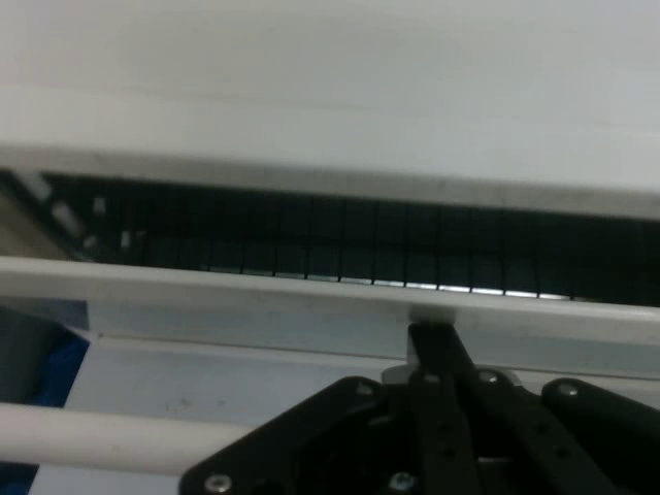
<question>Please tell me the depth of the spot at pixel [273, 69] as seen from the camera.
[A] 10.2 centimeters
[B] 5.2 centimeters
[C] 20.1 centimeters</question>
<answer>[C]</answer>
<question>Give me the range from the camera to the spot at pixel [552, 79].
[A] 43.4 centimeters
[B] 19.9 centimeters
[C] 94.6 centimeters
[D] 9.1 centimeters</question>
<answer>[B]</answer>
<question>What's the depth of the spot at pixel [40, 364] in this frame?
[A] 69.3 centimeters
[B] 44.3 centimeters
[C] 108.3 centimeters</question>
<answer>[A]</answer>
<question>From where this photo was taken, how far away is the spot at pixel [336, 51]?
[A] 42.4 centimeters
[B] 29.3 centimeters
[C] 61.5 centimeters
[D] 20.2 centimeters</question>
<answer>[D]</answer>
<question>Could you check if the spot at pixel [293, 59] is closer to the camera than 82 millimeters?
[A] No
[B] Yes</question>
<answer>[A]</answer>
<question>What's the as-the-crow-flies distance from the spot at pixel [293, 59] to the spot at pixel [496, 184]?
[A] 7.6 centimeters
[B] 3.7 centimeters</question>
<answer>[A]</answer>
